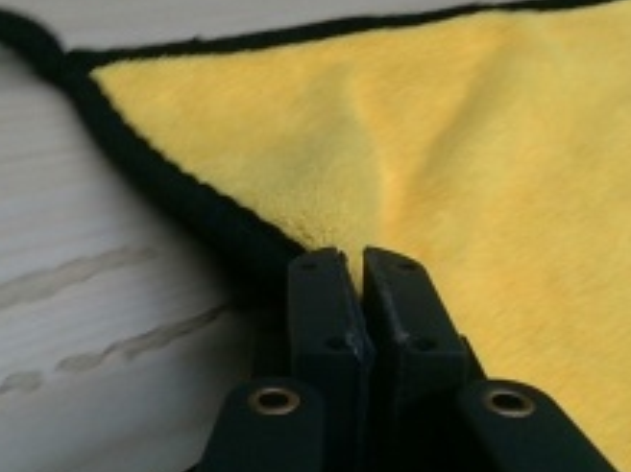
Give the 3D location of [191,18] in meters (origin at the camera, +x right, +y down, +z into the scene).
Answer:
(-0.045, -0.079, 0.230)

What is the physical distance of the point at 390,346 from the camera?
0.082 meters

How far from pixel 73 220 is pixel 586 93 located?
0.212 metres

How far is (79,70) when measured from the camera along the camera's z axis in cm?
19.5

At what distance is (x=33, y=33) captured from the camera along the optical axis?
197 mm

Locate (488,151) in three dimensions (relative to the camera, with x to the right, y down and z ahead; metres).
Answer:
(0.062, -0.030, 0.229)

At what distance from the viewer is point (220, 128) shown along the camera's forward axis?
200 mm

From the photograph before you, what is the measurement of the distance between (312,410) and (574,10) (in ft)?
0.962

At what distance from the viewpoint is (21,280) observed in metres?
0.151

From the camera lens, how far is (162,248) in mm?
167

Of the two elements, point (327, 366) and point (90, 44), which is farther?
point (90, 44)

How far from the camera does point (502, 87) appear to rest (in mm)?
253

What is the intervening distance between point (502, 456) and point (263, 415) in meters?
0.025

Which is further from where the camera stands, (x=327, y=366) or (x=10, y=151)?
(x=10, y=151)

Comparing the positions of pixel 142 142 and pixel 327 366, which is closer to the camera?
pixel 327 366

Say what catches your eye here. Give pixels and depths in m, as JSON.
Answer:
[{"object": "cloth", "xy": [609, 185], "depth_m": 0.236}]

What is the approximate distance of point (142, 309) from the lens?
156 millimetres

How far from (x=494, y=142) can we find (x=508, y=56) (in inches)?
2.06
